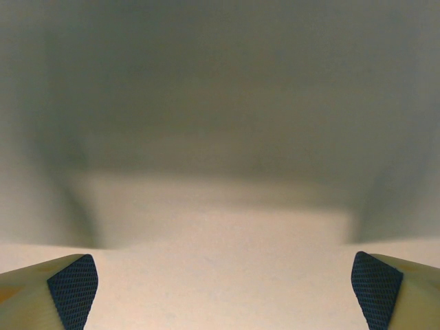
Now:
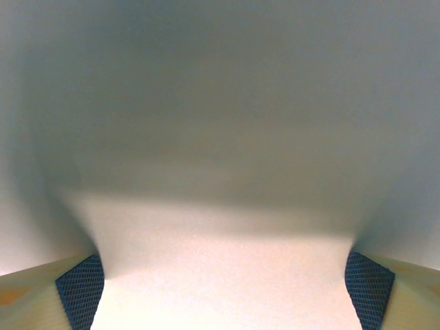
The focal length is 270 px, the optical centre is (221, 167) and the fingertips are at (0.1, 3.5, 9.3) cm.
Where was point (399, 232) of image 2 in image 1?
[396, 205]
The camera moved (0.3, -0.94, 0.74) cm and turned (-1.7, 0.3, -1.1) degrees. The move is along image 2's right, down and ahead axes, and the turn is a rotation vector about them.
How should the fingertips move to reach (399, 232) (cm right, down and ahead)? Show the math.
Same point in image 1: (396, 205)
Lens distortion: small
Without the rotation = (396, 205) rotated by (1.7, -0.3, 1.1) degrees = (393, 200)
Parallax in y = 200 − 232 = -32 px
Pixels from centre = 200 − 167 = 33 px
Depth = (focal length × move down − pixels from centre × move ahead) / parallax = (270 × (-0.94) − 33 × 0.74) / (-32) = (-253.8 − 24.42) / (-32) = -278.22 / (-32) = 8.7 cm
Right of the camera = (x − centre x) × depth / focal length = (399 − 221) × 8.7 / 270 = 5.7 cm
Down from the camera = (y − centre y) × depth / focal length = (232 − 167) × 8.7 / 270 = 2.1 cm
Offset = (right, down, depth) − fingertips = (5.7, 2.1, 8.7) − (0.1, 3.5, 9.3) = (5.6, -1.4, -0.6) cm
Would the fingertips close on that exact spot? no
